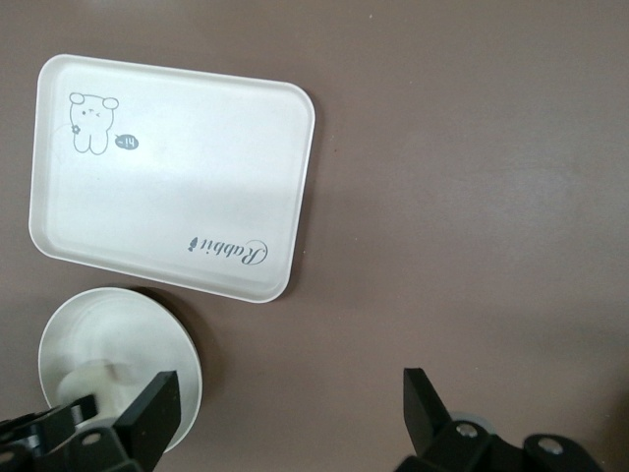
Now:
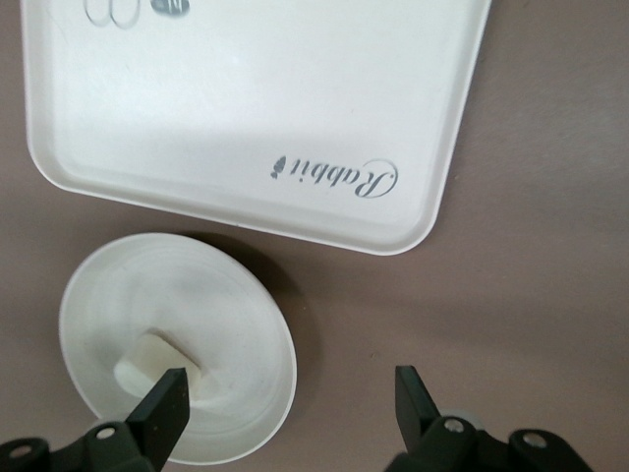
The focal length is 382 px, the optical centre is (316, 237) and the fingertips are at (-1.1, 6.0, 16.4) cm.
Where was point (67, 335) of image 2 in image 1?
[43, 358]
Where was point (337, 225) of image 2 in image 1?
[231, 283]
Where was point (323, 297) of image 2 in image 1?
[224, 333]
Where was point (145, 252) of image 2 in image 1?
[103, 300]
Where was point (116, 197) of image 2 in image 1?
[86, 262]
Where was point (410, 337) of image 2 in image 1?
[282, 361]
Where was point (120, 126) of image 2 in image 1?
[91, 215]
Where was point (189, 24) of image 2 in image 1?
[137, 154]
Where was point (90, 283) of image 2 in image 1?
[63, 322]
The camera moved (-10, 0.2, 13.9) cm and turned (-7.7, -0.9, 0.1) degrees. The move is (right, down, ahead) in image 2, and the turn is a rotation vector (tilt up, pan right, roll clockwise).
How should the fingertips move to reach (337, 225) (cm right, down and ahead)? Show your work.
In image 1: (231, 283)
Lens distortion: small
Without the rotation = (231, 283) rotated by (7.7, 0.9, -0.1) degrees = (238, 232)
Shift in x = 238 − 337 = -99 px
Pixels from centre = 238 − 316 = -78 px
Depth = (focal length × move right − pixels from centre × move ahead) ÷ shift = (382 × (-10) − (-78) × 13.9) ÷ (-99) = (-3820 − (-1084.2)) ÷ (-99) = -2735.8 ÷ (-99) = 27.6 cm
Right of the camera = (x − centre x) × depth ÷ focal length = (337 − 316) × 27.6 ÷ 382 = 1.5 cm
Down from the camera = (y − centre y) × depth ÷ focal length = (225 − 237) × 27.6 ÷ 382 = -0.9 cm
Offset = (right, down, depth) − fingertips = (1.5, -0.9, 27.6) − (-1.1, 6.0, 16.4) = (2.6, -6.9, 11.2) cm
Is that point where the fingertips would close? no
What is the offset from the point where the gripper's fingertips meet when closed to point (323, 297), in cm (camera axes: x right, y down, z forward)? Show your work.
In image 1: (224, 333)
Lens distortion: small
Without the rotation = (224, 333) rotated by (7.7, 0.9, -0.1) degrees = (233, 280)
Shift in x = 233 − 323 = -90 px
Pixels from centre = 233 − 316 = -83 px
Depth = (focal length × move right − pixels from centre × move ahead) ÷ shift = (382 × (-10) − (-83) × 13.9) ÷ (-90) = (-3820 − (-1153.7)) ÷ (-90) = -2666.3 ÷ (-90) = 29.6 cm
Right of the camera = (x − centre x) × depth ÷ focal length = (323 − 316) × 29.6 ÷ 382 = 0.5 cm
Down from the camera = (y − centre y) × depth ÷ focal length = (297 − 237) × 29.6 ÷ 382 = 4.6 cm
Offset = (right, down, depth) − fingertips = (0.5, 4.6, 29.6) − (-1.1, 6.0, 16.4) = (1.6, -1.4, 13.2) cm
Is that point where the fingertips would close? no
